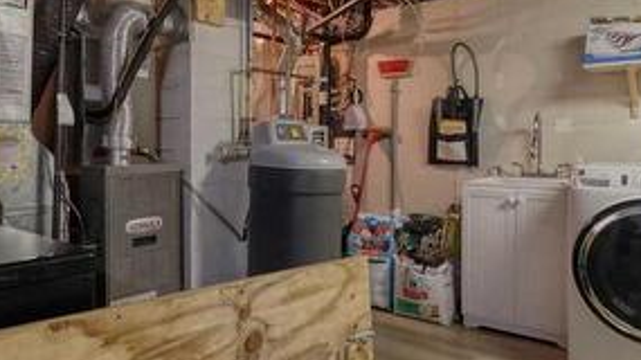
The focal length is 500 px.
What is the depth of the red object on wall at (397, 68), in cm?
388.2
